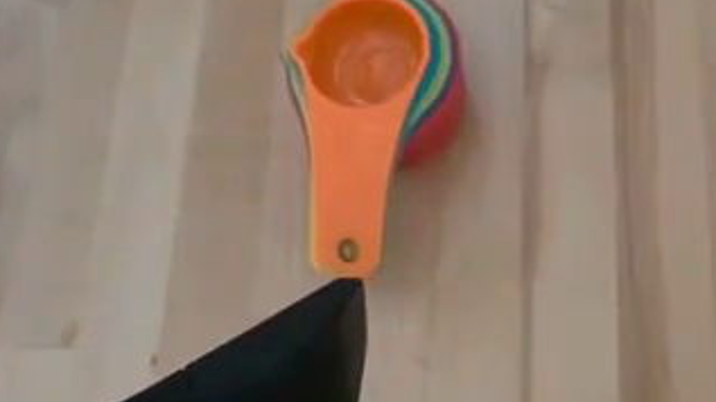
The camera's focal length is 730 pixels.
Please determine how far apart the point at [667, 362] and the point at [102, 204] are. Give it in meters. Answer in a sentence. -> The point at [667, 362] and the point at [102, 204] are 0.313 metres apart.
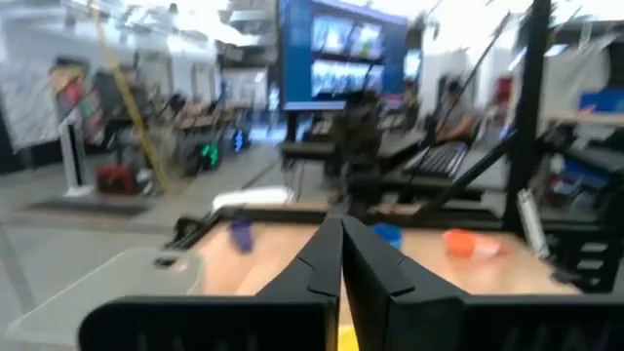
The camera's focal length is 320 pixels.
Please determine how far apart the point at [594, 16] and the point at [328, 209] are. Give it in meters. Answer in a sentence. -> The point at [594, 16] and the point at [328, 209] are 3.359 metres apart.
